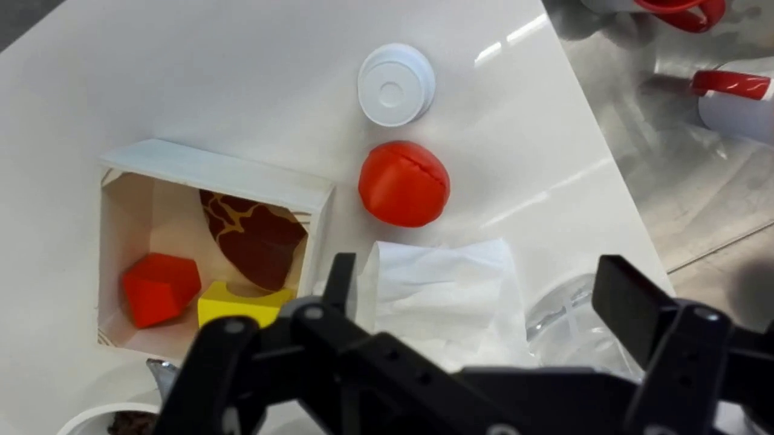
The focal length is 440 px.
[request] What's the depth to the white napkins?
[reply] 27.9 cm
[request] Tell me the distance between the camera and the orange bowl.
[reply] 26.6 cm
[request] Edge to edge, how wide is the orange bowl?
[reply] 5.7 cm
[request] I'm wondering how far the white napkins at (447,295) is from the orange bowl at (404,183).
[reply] 7.6 cm
